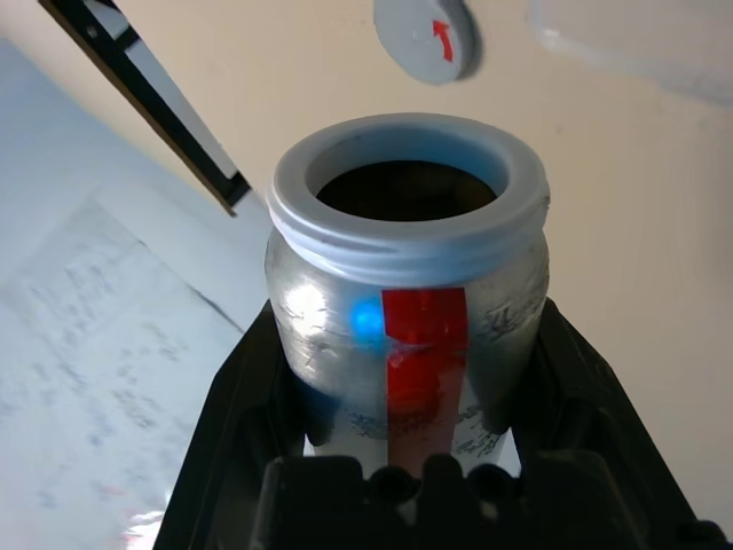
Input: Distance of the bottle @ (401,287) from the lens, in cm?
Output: 6.9 cm
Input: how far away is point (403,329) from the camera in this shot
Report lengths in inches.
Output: 2.7 in
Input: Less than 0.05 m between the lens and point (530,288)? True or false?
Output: false
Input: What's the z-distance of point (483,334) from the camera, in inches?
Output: 2.9 in
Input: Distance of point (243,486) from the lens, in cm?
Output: 7.3 cm
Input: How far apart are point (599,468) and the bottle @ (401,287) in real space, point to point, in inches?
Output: 1.5 in
